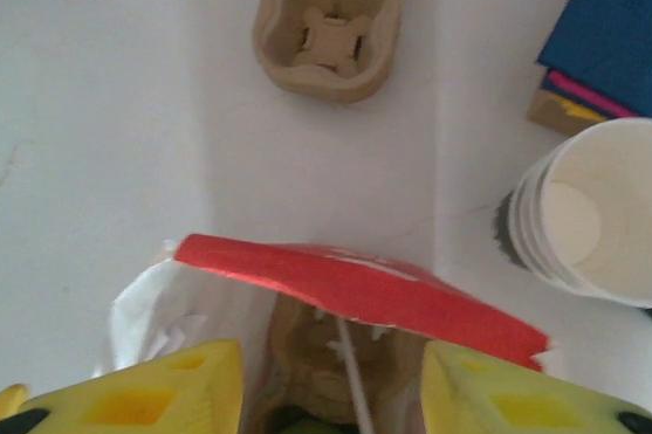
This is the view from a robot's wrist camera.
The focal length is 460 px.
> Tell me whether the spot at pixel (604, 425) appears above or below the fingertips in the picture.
In the picture, the spot at pixel (604, 425) is below the fingertips.
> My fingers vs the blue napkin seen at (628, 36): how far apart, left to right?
My estimate is 0.202 m right.
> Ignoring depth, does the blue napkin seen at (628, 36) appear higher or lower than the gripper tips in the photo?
The blue napkin seen at (628, 36) is higher in the photo.
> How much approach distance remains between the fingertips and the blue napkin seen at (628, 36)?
Around 0.261 m forward.
